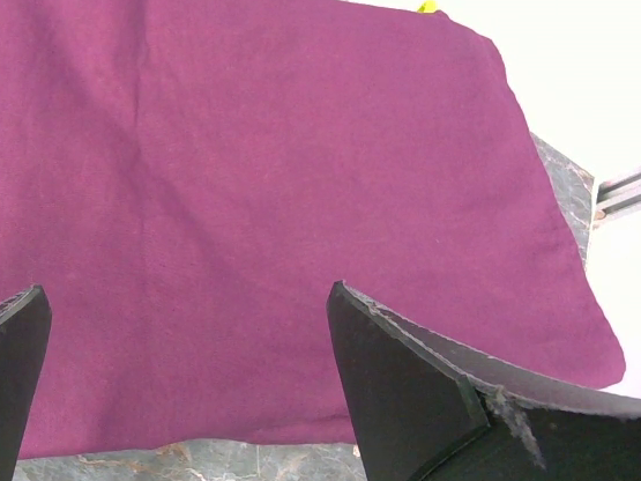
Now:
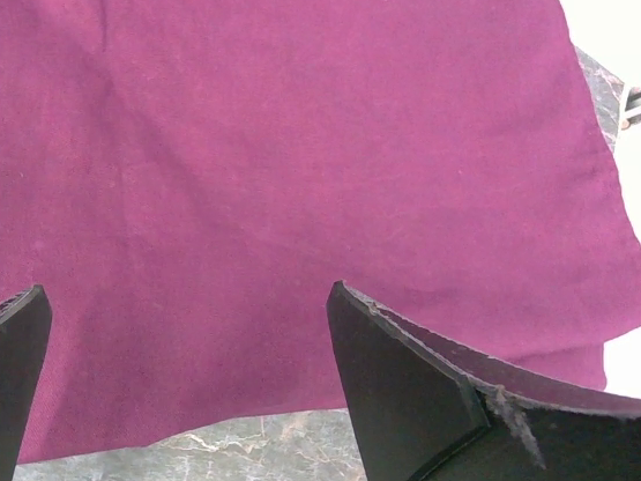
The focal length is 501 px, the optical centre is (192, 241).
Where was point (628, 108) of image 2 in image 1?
[601, 199]
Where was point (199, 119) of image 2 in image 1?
[210, 184]
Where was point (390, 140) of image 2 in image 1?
[375, 210]
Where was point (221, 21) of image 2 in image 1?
[231, 108]
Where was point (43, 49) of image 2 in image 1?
[87, 122]
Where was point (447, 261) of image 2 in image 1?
[425, 316]
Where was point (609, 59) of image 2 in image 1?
[578, 156]
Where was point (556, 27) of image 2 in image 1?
[516, 124]
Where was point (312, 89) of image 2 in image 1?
[307, 165]
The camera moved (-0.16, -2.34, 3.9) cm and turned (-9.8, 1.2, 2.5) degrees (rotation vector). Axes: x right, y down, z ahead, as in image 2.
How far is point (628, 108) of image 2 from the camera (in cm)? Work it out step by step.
In image 1: (601, 199)
Lens distortion: small
With the camera's turn undone = (601, 199) rotated by (9.8, -1.2, -2.5) degrees = (593, 94)
Parallax in x = 593 - 628 = -35 px
Pixels from centre = 593 - 192 = 401 px
Depth = (focal length * move right - pixels from centre * move ahead) / parallax = (501 * (-0.16) - 401 * 3.9) / (-35) = (-80.16 - 1563.9) / (-35) = -1644.06 / (-35) = 47.0 cm
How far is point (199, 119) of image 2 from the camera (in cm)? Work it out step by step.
In image 1: (210, 184)
Lens distortion: small
With the camera's turn undone = (210, 184) rotated by (9.8, -1.2, -2.5) degrees = (195, 94)
Parallax in y = 94 - 119 = -25 px
Pixels from centre = 94 - 241 = -147 px
Depth = (focal length * move down - pixels from centre * move ahead) / parallax = (501 * (-2.34) - (-147) * 3.9) / (-25) = (-1172.34 - (-573.3)) / (-25) = -599.04 / (-25) = 24.0 cm
